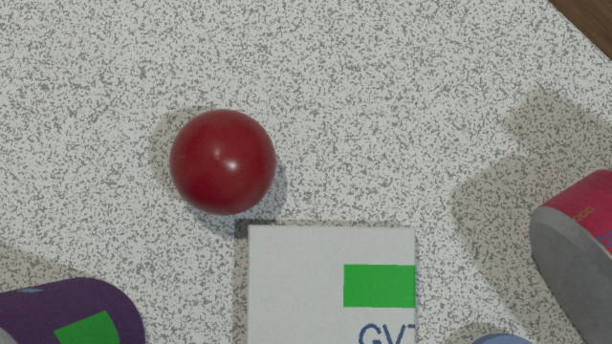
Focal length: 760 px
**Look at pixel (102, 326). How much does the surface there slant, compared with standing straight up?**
0°

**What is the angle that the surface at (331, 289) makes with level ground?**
0°

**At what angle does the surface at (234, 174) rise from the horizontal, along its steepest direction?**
24°

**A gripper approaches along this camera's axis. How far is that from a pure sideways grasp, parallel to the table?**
86°

